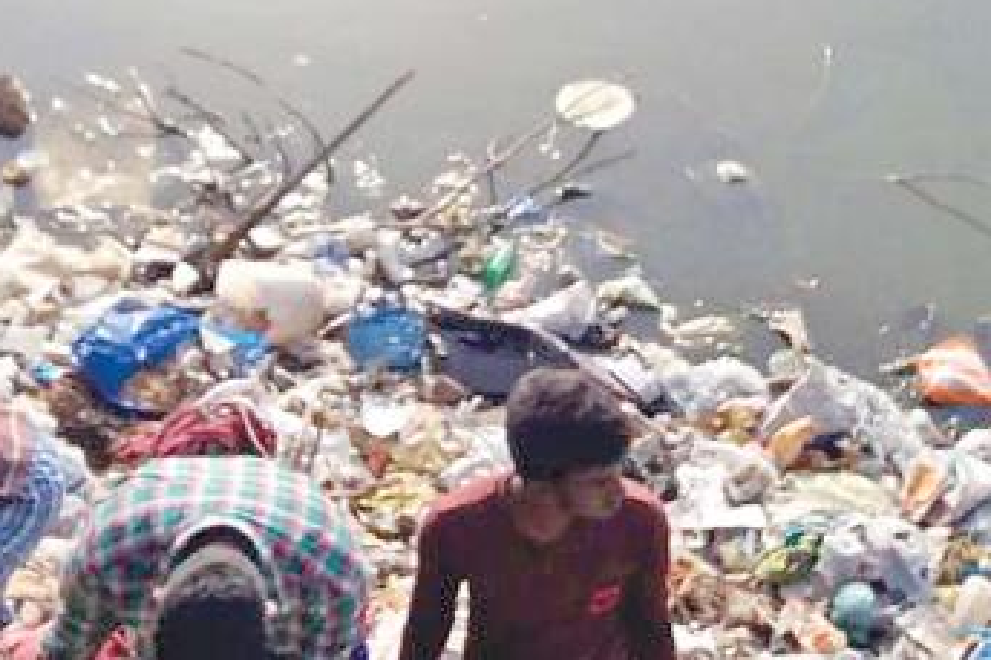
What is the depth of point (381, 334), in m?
5.480
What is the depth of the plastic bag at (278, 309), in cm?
546.9
